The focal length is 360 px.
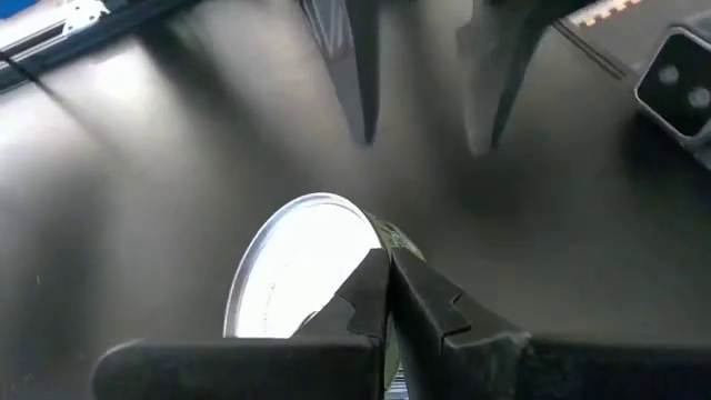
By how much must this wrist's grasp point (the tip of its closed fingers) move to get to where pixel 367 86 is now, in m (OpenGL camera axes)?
(-0.007, 0.061, -0.018)

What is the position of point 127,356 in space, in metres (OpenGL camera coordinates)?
(-0.022, -0.014, -0.033)

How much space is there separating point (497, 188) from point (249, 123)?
19.2 centimetres

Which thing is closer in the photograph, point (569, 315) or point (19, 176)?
point (569, 315)

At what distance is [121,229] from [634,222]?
0.32 meters

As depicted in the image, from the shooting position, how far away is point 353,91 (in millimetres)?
127

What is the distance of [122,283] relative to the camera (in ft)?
0.77

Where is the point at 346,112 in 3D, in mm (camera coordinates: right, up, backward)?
(-4, 33, -132)

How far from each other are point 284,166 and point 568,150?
0.576 ft

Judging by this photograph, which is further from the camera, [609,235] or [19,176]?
[19,176]

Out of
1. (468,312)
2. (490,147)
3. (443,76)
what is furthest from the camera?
(443,76)

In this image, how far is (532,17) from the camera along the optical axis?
5.72 inches

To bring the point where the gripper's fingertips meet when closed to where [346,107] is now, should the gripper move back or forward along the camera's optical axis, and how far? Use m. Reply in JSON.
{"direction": "forward", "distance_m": 0.022}

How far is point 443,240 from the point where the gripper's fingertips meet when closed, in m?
0.09

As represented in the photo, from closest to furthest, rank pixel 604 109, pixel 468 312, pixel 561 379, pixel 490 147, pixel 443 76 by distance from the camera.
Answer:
pixel 561 379
pixel 468 312
pixel 490 147
pixel 604 109
pixel 443 76

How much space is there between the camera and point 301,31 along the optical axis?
33.3 cm

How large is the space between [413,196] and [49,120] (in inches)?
15.99

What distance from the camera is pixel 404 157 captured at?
0.742 feet

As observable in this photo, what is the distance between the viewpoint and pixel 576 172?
0.19 m

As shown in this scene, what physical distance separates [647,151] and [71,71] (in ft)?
1.85

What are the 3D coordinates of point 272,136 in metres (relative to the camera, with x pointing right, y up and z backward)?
(-0.064, 0.051, -0.270)

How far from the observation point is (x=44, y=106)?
39.8cm

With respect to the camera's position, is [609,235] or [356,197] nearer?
[609,235]

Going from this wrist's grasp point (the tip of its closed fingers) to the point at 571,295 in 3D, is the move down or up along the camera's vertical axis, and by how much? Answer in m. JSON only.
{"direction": "down", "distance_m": 0.022}

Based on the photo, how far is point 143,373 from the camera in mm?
34

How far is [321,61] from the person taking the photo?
0.30 meters

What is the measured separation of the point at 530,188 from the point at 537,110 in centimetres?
5.7
